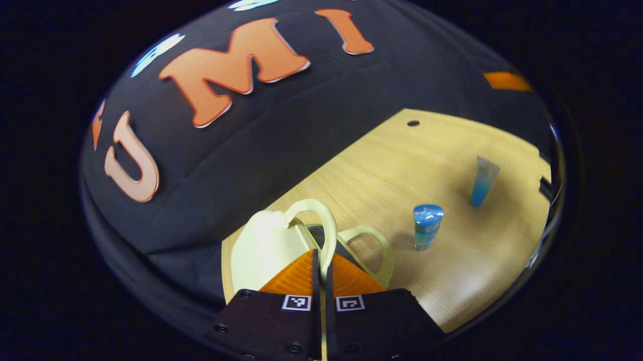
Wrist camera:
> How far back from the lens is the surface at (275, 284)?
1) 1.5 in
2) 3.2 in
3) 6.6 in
2
